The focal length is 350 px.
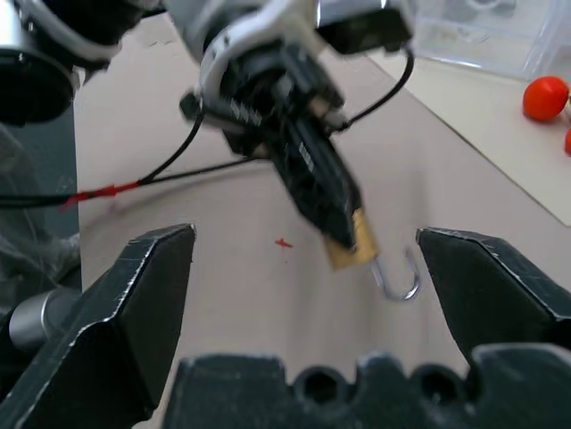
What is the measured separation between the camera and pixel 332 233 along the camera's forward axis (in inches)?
6.02

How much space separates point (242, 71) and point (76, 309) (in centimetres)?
14.1

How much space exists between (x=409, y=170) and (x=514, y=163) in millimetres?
99

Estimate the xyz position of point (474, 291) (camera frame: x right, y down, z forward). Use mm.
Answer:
(43, 18, 78)

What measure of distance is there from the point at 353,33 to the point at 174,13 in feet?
0.360

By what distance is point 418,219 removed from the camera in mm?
300

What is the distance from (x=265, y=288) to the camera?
0.894ft

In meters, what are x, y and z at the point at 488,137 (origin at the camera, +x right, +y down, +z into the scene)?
(0.211, -0.076, 0.356)

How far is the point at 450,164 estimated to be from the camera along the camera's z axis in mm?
338

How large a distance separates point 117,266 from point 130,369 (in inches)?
0.76

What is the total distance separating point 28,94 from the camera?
9.45 inches

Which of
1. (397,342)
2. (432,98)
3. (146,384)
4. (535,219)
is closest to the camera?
(146,384)

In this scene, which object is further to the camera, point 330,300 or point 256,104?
point 330,300

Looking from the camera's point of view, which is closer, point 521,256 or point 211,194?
point 521,256

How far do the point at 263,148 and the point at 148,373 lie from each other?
0.145 meters

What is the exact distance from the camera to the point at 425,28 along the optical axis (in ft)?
1.422

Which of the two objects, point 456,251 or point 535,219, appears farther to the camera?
point 535,219

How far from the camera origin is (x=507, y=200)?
305 mm

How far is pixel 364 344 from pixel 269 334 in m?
0.066

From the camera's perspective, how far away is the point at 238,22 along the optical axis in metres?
0.174

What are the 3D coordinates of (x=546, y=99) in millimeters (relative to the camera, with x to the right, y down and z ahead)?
(262, -110, 344)

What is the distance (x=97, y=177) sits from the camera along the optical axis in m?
0.359

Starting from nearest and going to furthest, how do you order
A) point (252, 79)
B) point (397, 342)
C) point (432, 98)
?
point (252, 79)
point (397, 342)
point (432, 98)
